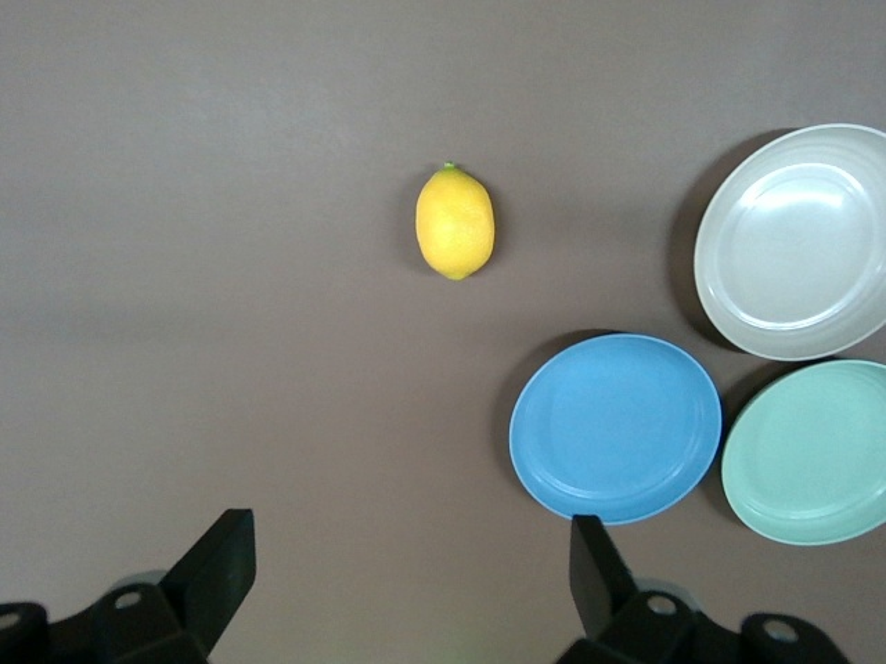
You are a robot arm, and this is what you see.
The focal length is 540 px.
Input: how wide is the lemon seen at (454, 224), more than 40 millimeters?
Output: yes
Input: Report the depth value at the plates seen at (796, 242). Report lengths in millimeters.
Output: about 464 millimeters
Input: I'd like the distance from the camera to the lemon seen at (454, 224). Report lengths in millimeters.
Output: about 415 millimeters
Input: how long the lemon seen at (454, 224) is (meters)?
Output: about 0.092 meters
